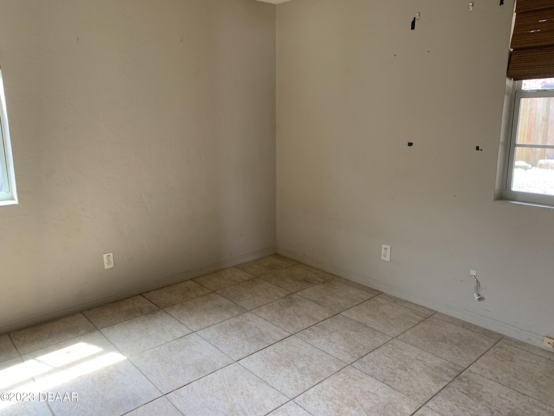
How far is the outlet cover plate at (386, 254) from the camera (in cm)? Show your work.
Edge pixels: (386, 245), (385, 260)
Real span ≈ 12.5 cm
Span in the image = √((386 - 385)² + (260 - 245)²) = 15 px
Focal length ≈ 420 px
Distance from the camera = focal length · real span / span in the image = 420 · 12.5 / 15 = 350.0 cm
